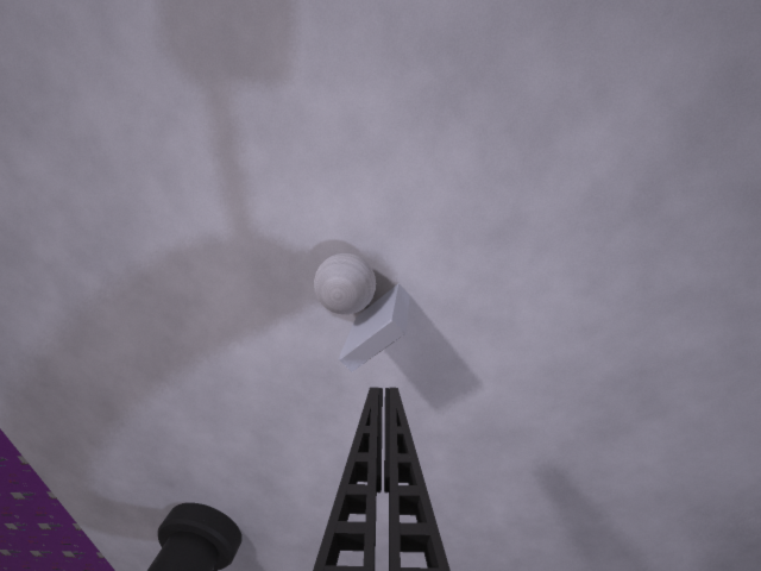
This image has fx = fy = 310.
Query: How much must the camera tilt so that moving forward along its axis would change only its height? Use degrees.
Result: 23
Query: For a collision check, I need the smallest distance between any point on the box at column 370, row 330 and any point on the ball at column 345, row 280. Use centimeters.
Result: 0.7
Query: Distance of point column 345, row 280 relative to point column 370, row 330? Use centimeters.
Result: 3.3
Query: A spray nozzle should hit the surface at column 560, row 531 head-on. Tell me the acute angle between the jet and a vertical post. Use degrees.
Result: 0
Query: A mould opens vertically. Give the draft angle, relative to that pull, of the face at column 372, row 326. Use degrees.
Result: 1
